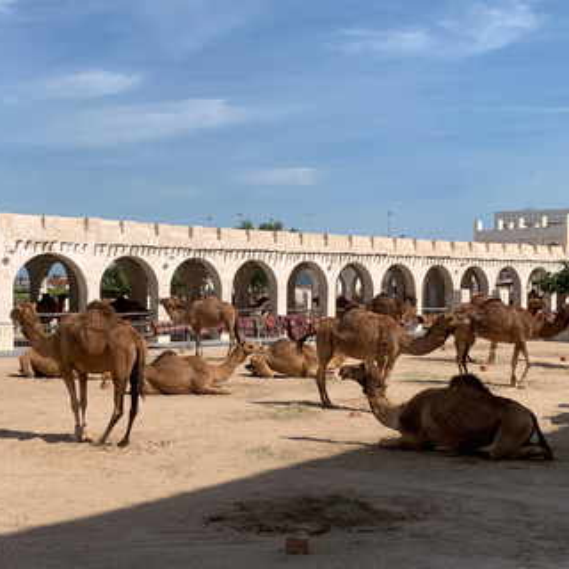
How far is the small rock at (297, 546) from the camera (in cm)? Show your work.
Endpoints: (284, 545), (310, 545)
True size ≈ 18.7 cm
Size in pixels = 310 - 284 = 26 px
Focal length ≈ 830 px
Distance = focal length * true size / size in pixels = 830 * 18.7 / 26 = 597.0 cm
